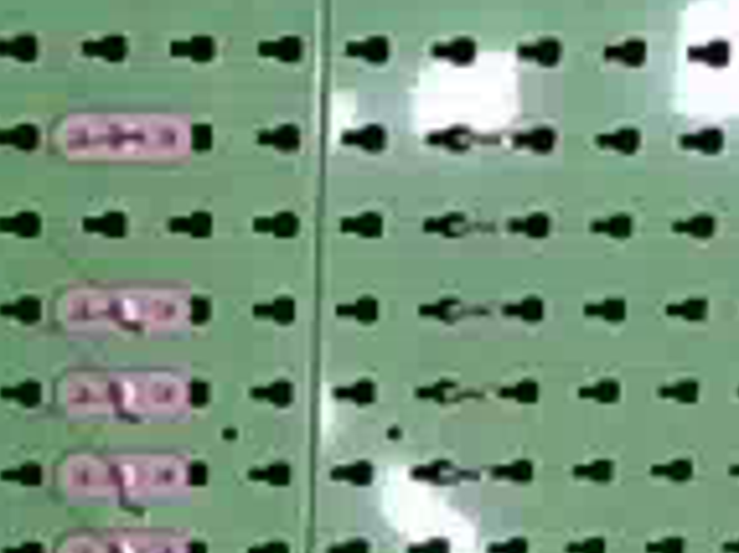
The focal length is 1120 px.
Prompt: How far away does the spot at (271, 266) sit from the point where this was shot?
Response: about 588 mm

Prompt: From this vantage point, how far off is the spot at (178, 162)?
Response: about 568 mm

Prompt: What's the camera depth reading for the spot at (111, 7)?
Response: about 551 mm

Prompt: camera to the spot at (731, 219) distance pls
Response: about 645 mm

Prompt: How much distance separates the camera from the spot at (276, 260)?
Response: about 588 mm

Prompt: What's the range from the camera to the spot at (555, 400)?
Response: about 637 mm

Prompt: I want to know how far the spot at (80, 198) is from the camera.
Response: about 558 mm

